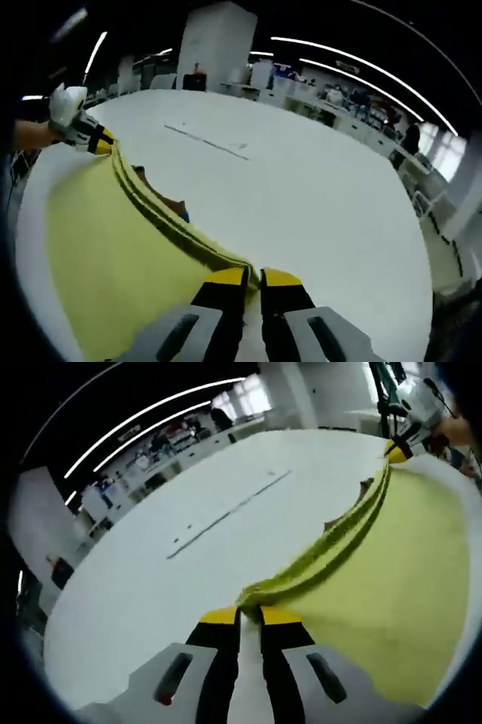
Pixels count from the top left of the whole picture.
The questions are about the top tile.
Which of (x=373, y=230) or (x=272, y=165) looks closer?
(x=373, y=230)

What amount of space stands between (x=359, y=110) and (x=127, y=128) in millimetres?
5793

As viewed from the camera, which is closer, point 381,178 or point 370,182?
point 370,182

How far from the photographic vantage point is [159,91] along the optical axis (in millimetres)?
994

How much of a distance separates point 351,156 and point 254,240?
436 mm

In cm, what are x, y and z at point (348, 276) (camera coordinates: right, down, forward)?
(11.1, 9.2, 13.8)

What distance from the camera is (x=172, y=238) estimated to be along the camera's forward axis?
0.430 ft

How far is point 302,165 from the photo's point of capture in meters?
0.304

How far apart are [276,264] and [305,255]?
36 mm

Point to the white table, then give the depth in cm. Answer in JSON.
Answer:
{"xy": [317, 203], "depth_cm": 22.2}

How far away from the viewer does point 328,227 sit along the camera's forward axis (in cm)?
18.9

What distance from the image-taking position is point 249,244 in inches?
6.22

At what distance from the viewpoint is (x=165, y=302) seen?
90 mm

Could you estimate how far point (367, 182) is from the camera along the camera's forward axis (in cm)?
31.4

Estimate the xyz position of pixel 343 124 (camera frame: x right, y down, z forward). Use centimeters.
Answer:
(116.7, -86.2, 160.6)

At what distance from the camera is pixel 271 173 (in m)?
0.261

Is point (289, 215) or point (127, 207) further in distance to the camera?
point (289, 215)

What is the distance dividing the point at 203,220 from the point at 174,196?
0.183ft
